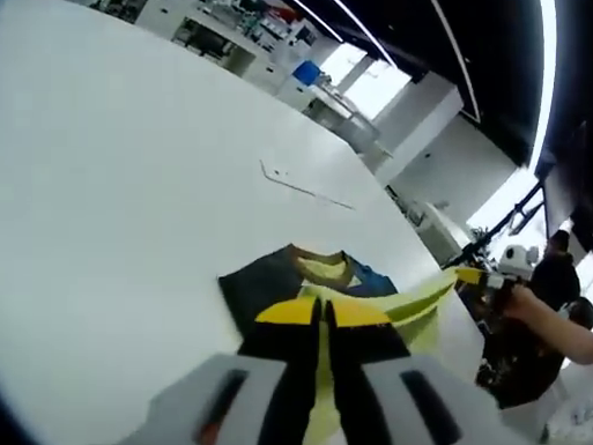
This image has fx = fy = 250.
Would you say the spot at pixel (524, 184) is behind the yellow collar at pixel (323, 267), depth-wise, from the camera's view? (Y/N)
Y.
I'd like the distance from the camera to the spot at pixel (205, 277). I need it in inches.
8.9 in.
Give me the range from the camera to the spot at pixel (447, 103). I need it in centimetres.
Close to 359.0 cm.
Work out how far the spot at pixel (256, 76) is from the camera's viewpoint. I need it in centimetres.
About 200.2 cm.
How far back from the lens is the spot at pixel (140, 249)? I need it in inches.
Around 7.6 in.
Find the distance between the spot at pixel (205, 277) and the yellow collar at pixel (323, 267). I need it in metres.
It's about 0.185 m.
